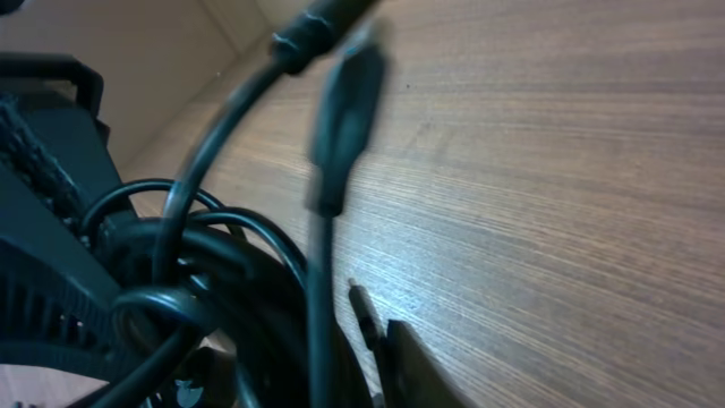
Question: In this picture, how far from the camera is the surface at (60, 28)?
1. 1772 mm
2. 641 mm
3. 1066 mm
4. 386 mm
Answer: 2

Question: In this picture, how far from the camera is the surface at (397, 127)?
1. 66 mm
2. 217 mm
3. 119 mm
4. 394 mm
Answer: 4

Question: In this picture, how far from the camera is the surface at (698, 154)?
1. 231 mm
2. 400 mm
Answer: 1

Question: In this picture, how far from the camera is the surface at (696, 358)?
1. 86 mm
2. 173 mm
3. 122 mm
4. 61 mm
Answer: 2

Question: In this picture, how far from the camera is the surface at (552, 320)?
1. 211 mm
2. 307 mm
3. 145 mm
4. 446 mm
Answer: 1

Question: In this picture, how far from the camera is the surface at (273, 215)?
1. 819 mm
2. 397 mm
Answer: 2

